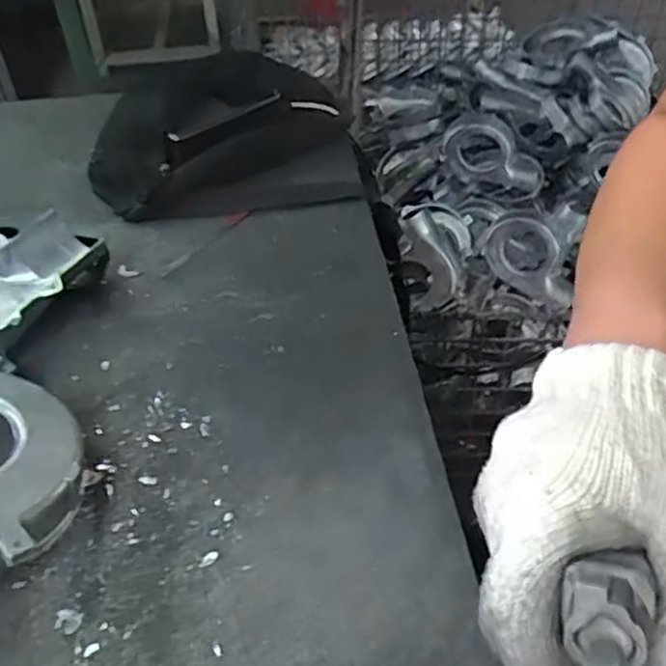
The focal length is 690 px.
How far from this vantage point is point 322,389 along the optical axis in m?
0.487

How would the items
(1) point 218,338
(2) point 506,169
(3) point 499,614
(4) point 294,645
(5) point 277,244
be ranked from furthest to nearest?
(2) point 506,169 > (5) point 277,244 > (1) point 218,338 > (4) point 294,645 > (3) point 499,614

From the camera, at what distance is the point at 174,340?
20.43 inches

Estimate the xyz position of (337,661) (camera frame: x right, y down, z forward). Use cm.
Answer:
(0.2, 16.3, 34.5)

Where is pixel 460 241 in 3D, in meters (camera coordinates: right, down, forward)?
(0.225, -0.161, 1.224)

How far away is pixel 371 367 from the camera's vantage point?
1.640ft

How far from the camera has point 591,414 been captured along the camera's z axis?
0.840 feet

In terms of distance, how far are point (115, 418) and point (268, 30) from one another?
1.873 metres

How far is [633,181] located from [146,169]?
0.445 metres

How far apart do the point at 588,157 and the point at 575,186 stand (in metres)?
0.066

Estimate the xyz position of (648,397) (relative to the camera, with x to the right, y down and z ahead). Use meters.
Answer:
(0.118, 0.024, 0.259)

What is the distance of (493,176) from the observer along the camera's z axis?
1338 mm

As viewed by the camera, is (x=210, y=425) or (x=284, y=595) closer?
(x=284, y=595)

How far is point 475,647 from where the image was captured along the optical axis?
0.344 meters

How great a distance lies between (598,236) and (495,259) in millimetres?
894

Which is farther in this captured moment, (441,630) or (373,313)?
(373,313)

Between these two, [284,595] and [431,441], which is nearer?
[284,595]

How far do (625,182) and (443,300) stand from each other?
752mm

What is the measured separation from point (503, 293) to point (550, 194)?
259mm

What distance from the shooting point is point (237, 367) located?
0.501 metres

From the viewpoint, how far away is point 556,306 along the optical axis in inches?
47.69

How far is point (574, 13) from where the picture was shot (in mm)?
1476

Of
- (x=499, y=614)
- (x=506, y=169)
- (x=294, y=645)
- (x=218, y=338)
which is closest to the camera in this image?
(x=499, y=614)
